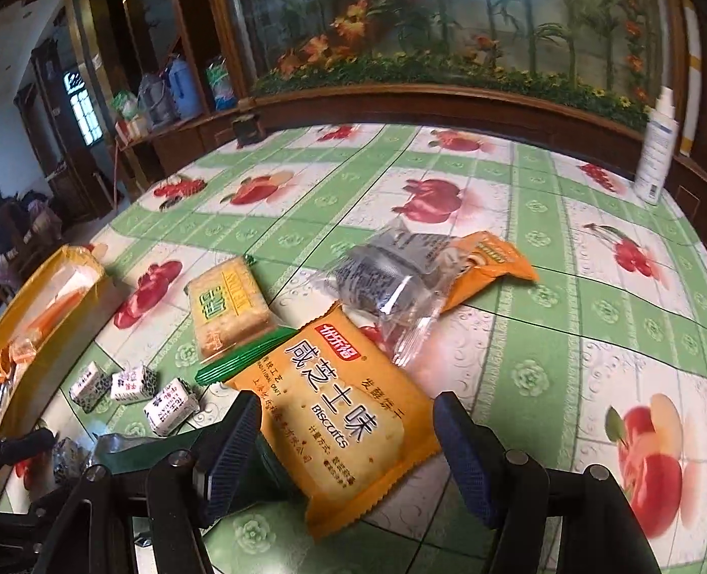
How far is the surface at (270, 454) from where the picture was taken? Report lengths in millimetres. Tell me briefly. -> In camera coordinates, the surface at (270, 454) has a depth of 118 millimetres.
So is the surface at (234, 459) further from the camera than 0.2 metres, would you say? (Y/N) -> N
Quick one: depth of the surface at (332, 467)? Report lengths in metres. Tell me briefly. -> The range from the camera to the surface at (332, 467) is 0.108 metres.
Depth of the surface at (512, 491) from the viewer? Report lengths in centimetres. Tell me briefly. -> Measured from the camera, the surface at (512, 491) is 5.7 centimetres away.
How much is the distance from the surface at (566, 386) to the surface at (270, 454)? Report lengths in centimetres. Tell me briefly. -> The 3D distance between the surface at (566, 386) and the surface at (270, 454) comes to 15.7 centimetres.
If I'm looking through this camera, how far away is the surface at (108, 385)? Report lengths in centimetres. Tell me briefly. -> The surface at (108, 385) is at a depth of 16.7 centimetres.
